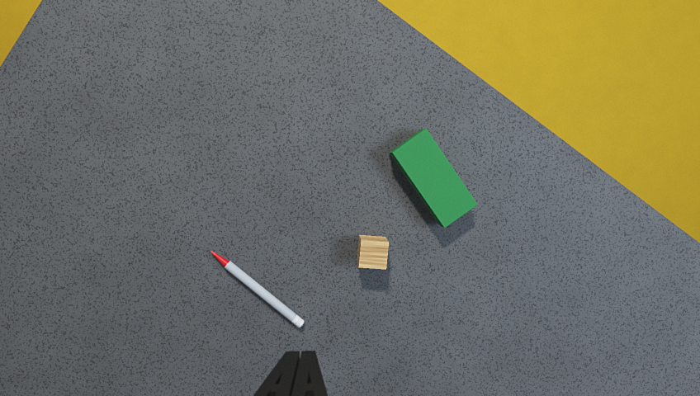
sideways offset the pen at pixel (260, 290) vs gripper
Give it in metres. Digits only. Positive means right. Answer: -0.061
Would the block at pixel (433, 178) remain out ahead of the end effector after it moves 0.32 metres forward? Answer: no
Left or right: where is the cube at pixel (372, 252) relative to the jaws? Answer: right
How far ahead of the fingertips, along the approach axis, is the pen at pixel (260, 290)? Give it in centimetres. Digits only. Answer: 24.6
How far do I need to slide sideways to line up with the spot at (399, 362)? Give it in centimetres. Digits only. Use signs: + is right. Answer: +7.1
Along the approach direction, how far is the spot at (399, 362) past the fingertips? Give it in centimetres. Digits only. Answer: 25.5
